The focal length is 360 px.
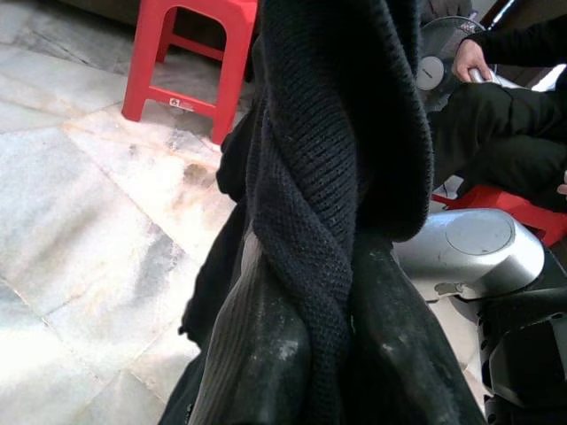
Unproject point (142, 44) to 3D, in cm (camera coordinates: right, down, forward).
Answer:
(-38.4, -44.3, 94.1)

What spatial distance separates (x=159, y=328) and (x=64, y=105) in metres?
0.70

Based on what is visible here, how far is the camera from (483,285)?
0.915 ft

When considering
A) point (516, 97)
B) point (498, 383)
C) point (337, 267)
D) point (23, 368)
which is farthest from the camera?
point (516, 97)

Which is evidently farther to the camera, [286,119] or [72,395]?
[72,395]

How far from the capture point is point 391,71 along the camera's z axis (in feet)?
0.20

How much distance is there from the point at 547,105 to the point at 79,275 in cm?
117.9

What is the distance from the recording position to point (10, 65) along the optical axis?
1.03 meters

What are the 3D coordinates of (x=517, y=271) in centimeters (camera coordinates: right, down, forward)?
(17.5, 4.5, 27.3)

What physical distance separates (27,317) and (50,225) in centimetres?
21.4

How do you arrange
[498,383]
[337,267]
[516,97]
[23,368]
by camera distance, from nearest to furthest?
[337,267] → [498,383] → [23,368] → [516,97]

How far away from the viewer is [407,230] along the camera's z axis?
0.08 m

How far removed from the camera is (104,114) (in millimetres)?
1059

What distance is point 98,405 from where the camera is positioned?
0.67 meters

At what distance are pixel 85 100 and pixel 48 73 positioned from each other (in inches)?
5.57

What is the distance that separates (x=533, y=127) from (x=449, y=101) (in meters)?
0.21

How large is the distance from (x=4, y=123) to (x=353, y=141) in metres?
1.15

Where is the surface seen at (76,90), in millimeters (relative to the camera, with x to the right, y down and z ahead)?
(-632, -366, 1069)

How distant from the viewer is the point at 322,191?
0.196 ft

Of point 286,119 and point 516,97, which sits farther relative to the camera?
point 516,97

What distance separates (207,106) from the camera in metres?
1.09

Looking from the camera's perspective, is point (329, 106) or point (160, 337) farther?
point (160, 337)

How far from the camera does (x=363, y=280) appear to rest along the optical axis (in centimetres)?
6.2
